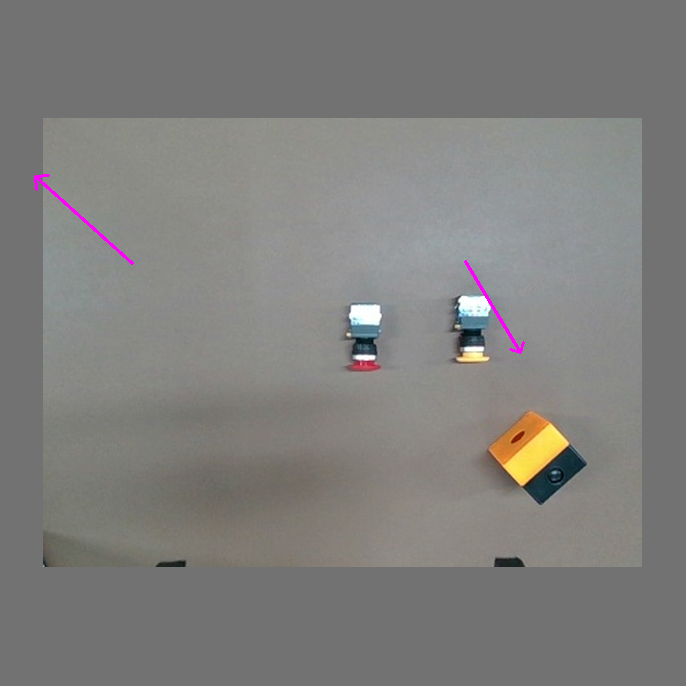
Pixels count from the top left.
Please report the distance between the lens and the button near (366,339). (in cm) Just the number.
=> 61.6
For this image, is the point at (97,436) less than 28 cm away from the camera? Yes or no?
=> No.
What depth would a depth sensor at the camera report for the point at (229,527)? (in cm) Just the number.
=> 65.4
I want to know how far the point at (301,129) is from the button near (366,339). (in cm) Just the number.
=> 25.2
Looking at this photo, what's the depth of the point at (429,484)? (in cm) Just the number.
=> 63.8
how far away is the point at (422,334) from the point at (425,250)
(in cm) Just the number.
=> 9.9
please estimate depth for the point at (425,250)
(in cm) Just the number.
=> 62.1
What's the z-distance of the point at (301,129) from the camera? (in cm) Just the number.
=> 61.9
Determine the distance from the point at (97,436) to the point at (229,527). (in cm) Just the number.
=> 19.8
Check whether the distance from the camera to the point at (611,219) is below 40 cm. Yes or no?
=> No.
